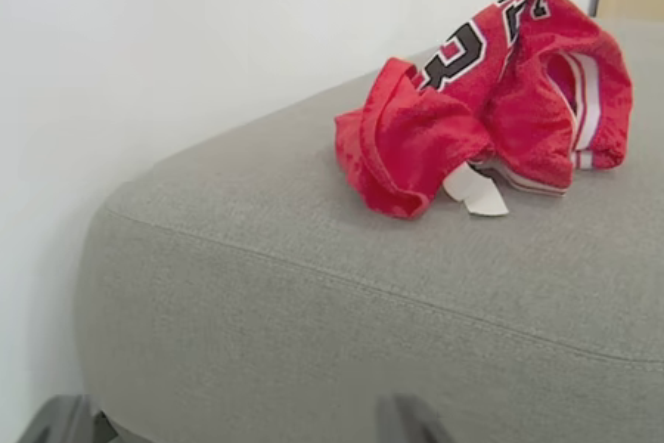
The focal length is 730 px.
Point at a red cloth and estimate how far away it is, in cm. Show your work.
Pixel: (514, 104)
Edges: (347, 177), (620, 54)
Apparent span = √((620 − 347)² + (177 − 54)²) = 299 px
Physical span ≈ 21.7 cm
Distance from the camera = focal length × physical span / apparent span = 730 × 21.7 / 299 = 53.0 cm
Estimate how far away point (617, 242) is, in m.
0.467
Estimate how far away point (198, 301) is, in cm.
56.4
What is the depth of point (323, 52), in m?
0.933
